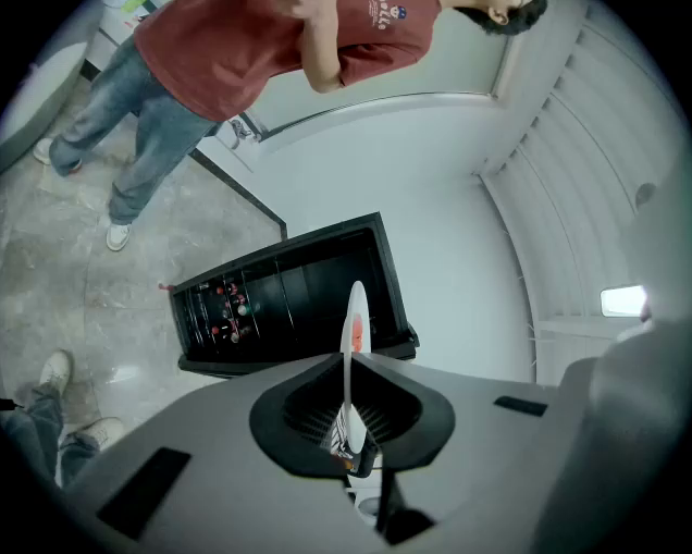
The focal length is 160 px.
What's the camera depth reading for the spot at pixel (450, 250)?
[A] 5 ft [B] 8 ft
[A] 5 ft
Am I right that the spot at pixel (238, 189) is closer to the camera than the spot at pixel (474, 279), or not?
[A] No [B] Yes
[B] Yes
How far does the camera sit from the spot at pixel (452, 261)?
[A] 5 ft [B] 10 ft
[A] 5 ft
